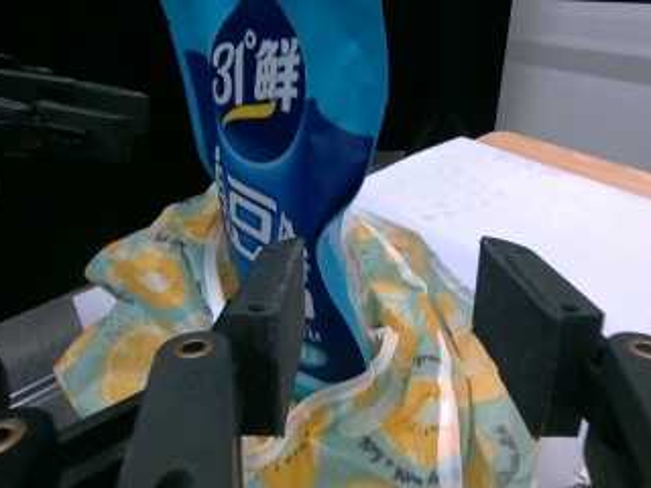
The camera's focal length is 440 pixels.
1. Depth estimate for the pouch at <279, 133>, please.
The z-distance from the camera to the pouch at <279, 133> is 17.0 cm.
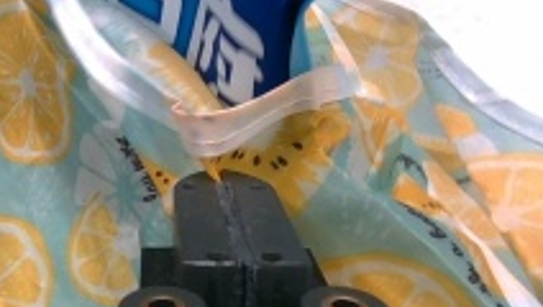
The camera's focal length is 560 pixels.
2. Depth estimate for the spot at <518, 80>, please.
The z-distance from the camera to the spot at <518, 80> is 37.9 cm.
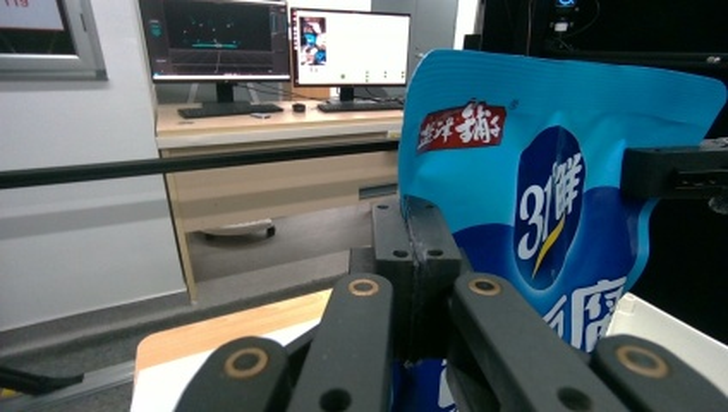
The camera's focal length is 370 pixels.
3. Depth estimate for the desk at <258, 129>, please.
The z-distance from the camera to the desk at <258, 129> is 142.7 cm.
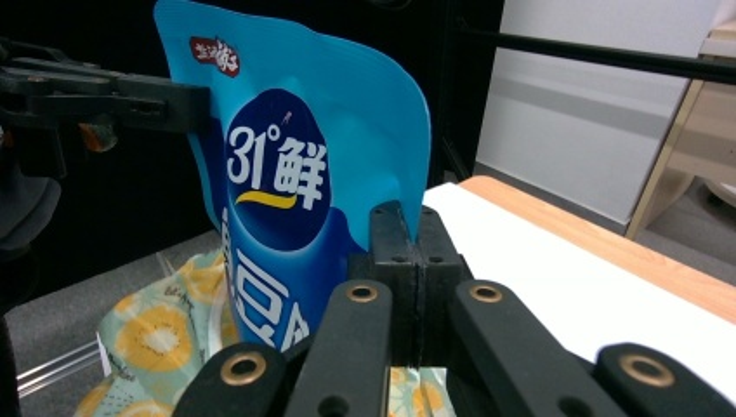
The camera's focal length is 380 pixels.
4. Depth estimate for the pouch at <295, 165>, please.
The z-distance from the camera to the pouch at <295, 165> is 16.4 cm.
